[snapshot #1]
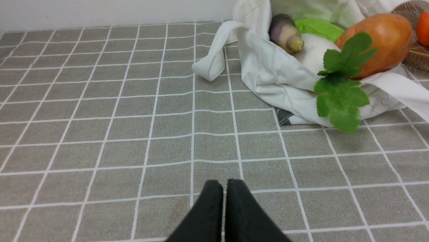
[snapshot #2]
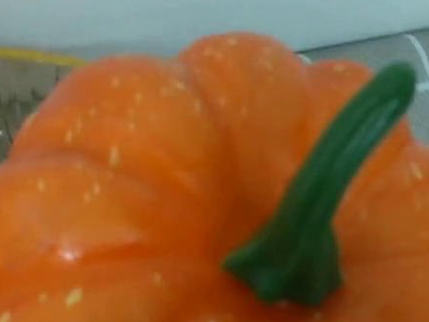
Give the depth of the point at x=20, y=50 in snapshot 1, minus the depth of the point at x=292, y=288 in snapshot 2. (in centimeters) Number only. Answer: 39.4
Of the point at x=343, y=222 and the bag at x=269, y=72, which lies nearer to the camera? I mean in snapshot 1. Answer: point at x=343, y=222
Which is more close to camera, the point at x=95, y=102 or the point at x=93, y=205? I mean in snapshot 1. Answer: point at x=93, y=205
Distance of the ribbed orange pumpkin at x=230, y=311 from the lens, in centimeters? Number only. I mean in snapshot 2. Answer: 9.8
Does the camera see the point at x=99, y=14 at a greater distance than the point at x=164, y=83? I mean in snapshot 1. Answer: yep
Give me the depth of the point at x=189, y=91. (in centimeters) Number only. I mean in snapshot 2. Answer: 11.3
